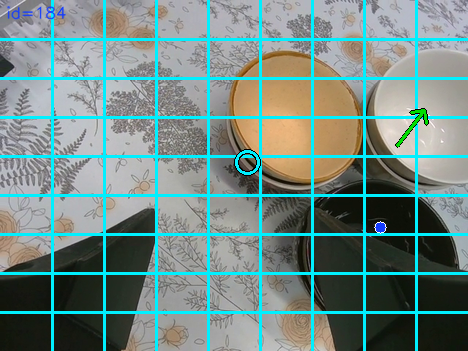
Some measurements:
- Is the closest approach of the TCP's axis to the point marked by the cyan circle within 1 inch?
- nope
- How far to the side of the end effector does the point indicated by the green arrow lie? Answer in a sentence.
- The side-to-side move that centers the gripper on the point indicated by the green arrow is 7.2 inches right.
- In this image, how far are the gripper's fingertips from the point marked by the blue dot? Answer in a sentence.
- The distance from the fingertips to the point marked by the blue dot is 6.4 inches.
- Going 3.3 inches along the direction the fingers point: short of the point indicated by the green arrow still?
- yep
